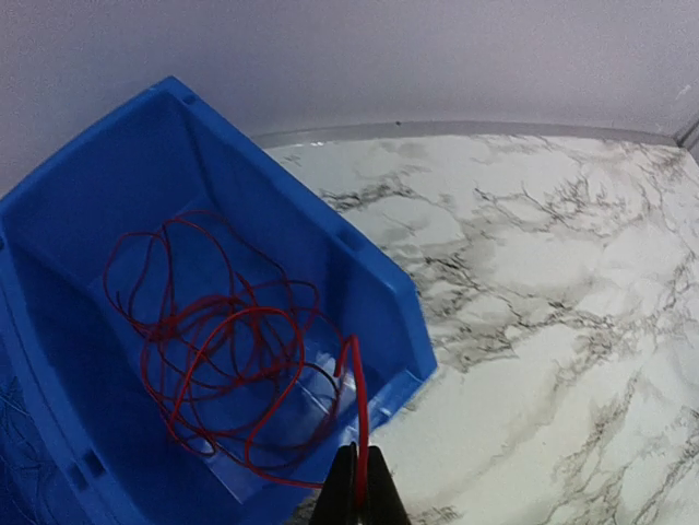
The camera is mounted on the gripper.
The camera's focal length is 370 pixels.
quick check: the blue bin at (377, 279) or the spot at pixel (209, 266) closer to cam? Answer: blue bin at (377, 279)
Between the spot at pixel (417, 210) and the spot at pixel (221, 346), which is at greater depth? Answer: spot at pixel (417, 210)
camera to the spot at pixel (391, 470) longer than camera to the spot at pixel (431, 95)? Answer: nope
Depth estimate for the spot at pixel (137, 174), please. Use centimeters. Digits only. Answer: 22.0
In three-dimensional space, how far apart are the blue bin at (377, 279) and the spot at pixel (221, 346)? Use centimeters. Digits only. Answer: 14.1
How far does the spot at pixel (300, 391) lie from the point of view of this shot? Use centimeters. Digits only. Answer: 22.8
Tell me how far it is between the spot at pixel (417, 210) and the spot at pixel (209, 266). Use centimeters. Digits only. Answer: 17.2
